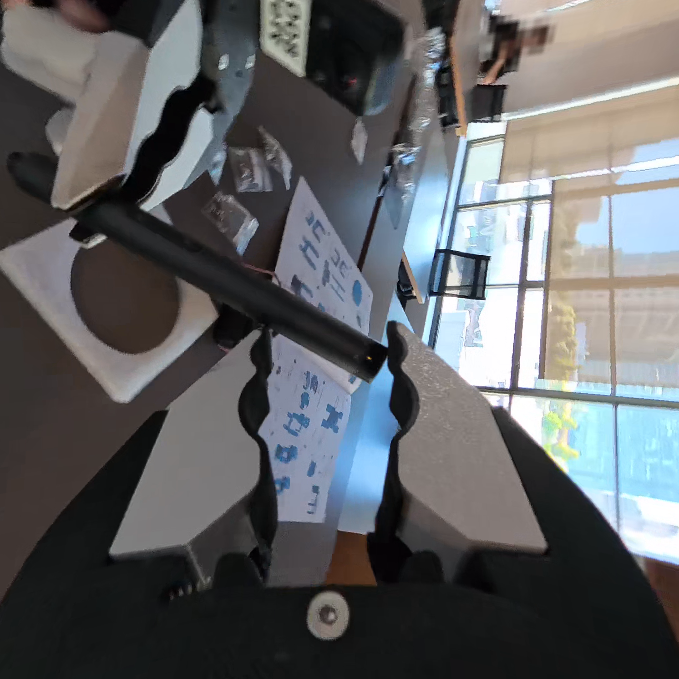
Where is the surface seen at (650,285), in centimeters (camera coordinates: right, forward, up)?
(285.1, 346.3, 48.5)

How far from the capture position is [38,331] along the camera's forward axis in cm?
22.8

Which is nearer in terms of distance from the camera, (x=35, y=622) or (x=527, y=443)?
(x=35, y=622)

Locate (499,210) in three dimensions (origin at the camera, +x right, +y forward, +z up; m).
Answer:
(1.929, 4.605, 1.556)

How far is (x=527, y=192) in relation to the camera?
4531mm

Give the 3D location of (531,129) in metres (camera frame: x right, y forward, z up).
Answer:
(2.378, 4.771, 2.602)

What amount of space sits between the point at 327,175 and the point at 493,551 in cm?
55.6

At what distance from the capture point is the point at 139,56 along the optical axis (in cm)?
13.4

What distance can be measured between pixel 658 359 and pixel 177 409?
410.9 cm

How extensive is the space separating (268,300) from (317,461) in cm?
44.8

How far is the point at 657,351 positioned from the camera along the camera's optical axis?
3.18m

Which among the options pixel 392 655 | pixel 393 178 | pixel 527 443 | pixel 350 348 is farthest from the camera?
pixel 393 178

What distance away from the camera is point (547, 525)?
0.06 m

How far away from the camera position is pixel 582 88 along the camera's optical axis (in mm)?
4588

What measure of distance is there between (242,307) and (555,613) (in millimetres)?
125

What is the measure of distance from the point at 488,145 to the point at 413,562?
6087 millimetres

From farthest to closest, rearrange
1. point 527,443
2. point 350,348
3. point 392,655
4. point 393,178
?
1. point 393,178
2. point 350,348
3. point 527,443
4. point 392,655

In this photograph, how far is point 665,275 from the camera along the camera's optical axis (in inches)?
135.86

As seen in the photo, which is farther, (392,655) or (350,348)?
(350,348)

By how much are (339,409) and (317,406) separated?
2.77 inches

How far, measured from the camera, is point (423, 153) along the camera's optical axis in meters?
0.99

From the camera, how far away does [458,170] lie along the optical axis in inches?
197.43
